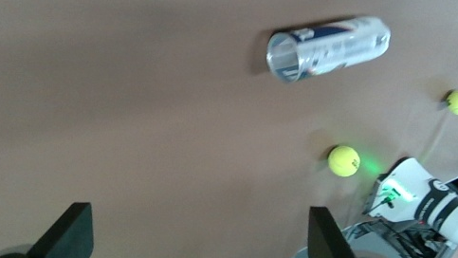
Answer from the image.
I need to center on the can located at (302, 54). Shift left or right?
right
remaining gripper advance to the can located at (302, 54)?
15.4in
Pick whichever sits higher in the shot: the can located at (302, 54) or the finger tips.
the can located at (302, 54)
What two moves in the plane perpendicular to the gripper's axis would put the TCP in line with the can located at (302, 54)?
right 5.0in, then up 3.0in
